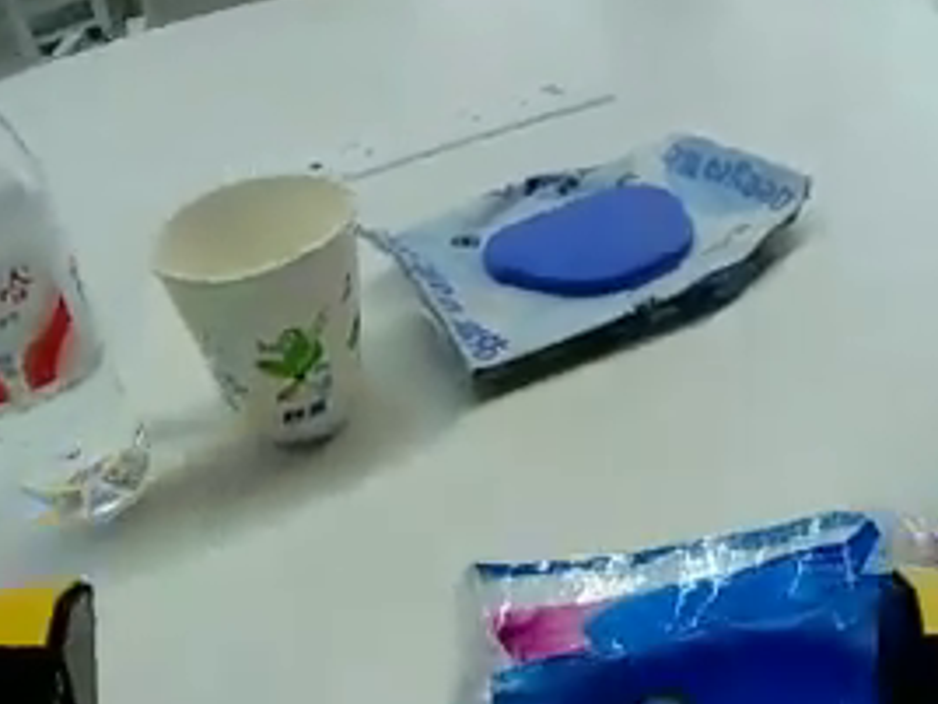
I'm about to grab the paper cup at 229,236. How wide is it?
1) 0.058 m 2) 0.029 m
1
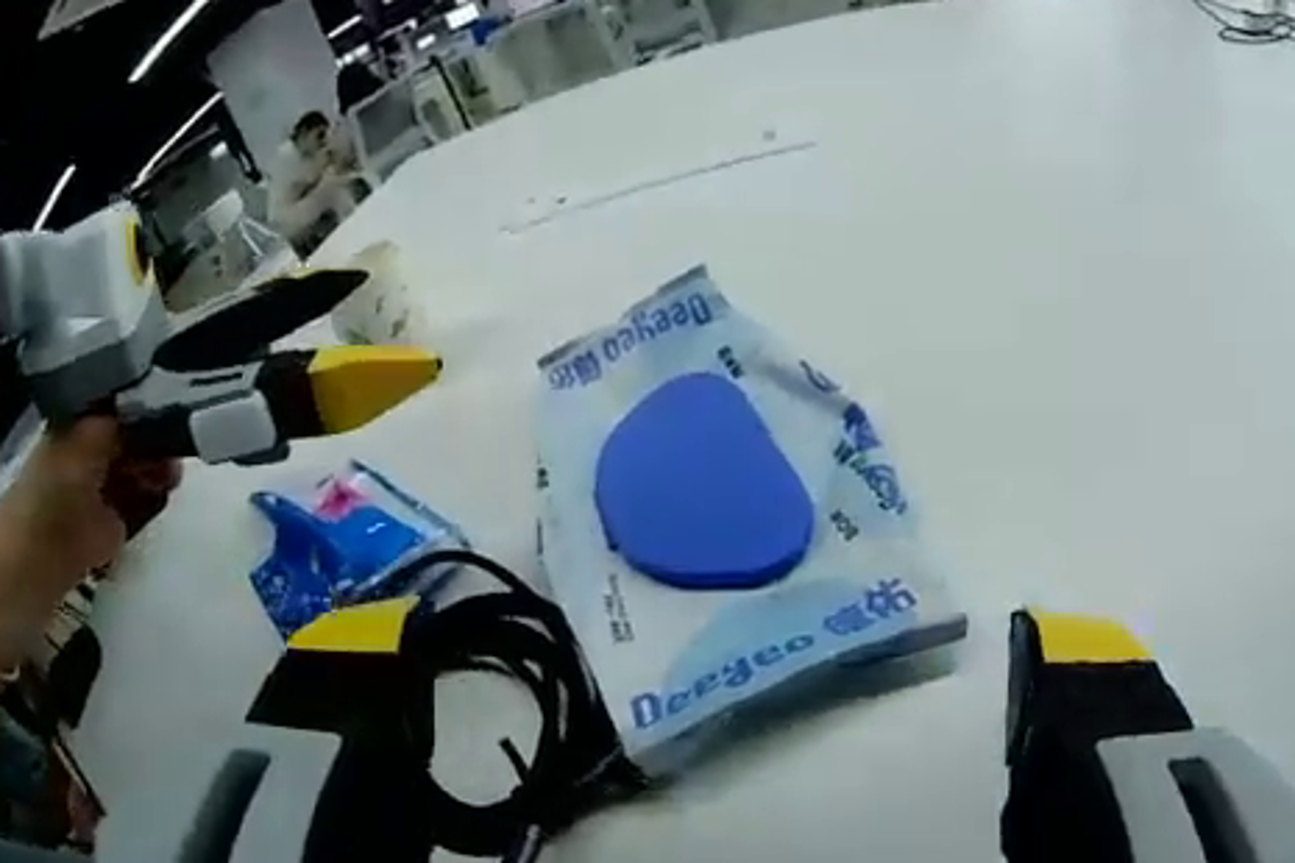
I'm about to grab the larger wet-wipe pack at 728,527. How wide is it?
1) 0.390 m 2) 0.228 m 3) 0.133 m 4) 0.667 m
3
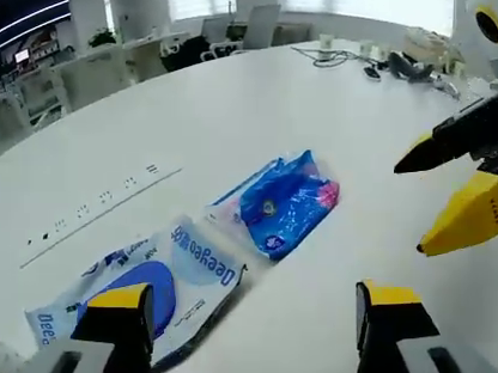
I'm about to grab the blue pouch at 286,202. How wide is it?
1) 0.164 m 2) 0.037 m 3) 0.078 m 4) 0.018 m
3
